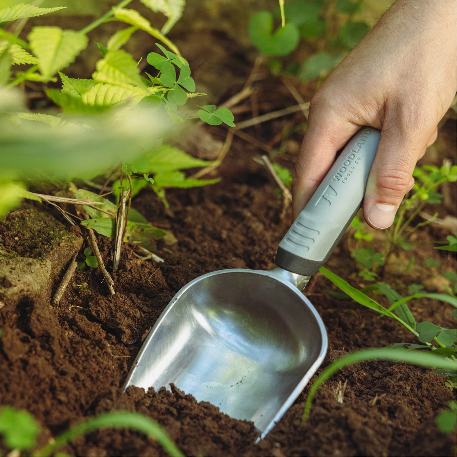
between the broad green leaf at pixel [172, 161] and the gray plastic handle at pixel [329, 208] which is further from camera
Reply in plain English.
When the broad green leaf at pixel [172, 161] and the gray plastic handle at pixel [329, 208] are compared by camera distance, the farther is the broad green leaf.
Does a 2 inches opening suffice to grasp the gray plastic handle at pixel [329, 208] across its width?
yes
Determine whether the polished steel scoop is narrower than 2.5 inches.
no
